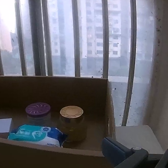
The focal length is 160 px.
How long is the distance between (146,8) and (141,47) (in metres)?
0.180

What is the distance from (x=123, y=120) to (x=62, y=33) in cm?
50.9

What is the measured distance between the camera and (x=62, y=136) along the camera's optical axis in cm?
32.7

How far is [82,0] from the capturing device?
615mm

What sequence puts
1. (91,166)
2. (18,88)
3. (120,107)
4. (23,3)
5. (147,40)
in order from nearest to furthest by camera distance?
(91,166) → (18,88) → (23,3) → (147,40) → (120,107)

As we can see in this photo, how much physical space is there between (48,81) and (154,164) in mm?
412

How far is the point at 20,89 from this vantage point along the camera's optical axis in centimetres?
47.3

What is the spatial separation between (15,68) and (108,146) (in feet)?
2.271

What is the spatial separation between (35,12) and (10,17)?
4.48 inches

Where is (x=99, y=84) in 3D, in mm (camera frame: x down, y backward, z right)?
(1, -459, 44)

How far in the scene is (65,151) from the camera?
19.7 cm

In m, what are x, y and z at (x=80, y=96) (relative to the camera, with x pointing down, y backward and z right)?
(0.036, -0.472, -0.010)

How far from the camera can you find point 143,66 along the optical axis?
2.421 feet

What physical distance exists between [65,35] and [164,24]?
0.454 m

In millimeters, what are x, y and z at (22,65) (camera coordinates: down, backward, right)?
(-88, -691, -267)

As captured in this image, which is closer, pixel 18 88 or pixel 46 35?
pixel 18 88

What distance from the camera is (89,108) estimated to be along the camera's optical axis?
0.482 metres

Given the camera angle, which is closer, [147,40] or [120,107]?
[147,40]

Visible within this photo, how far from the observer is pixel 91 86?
0.462 metres

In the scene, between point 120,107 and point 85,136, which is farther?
point 120,107

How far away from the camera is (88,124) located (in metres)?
0.448

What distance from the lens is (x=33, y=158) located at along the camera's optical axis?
20.2 cm

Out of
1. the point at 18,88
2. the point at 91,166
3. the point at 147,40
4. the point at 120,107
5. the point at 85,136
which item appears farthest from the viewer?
the point at 120,107
